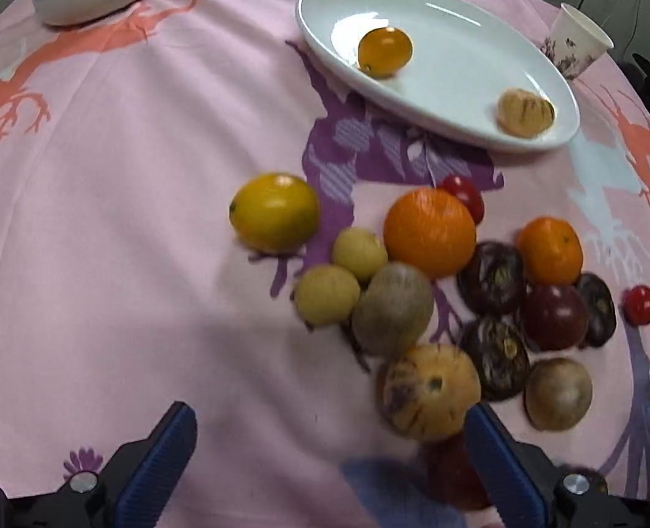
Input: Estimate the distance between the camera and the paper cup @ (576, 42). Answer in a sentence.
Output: The photo places the paper cup @ (576, 42) at a depth of 28.5 cm.
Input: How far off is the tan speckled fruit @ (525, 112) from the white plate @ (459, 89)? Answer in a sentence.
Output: The vector from the white plate @ (459, 89) to the tan speckled fruit @ (525, 112) has a length of 6.6 cm.
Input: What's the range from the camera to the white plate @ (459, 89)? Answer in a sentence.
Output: By my estimate, the white plate @ (459, 89) is 27.9 cm from the camera.
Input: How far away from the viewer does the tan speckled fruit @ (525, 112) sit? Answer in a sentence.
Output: Seen from the camera, the tan speckled fruit @ (525, 112) lies at a depth of 23.3 cm.
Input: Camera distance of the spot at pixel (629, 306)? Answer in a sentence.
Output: From where the picture was taken, the spot at pixel (629, 306) is about 21.1 cm away.
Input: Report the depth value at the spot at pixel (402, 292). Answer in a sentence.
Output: Looking through the camera, the spot at pixel (402, 292) is about 15.6 cm away.
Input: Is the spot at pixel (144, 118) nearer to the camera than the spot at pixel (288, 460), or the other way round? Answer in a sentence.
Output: Between the spot at pixel (288, 460) and the spot at pixel (144, 118), the one more in the foreground is the spot at pixel (288, 460).
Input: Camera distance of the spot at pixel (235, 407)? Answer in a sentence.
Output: The spot at pixel (235, 407) is at a depth of 15.3 cm.
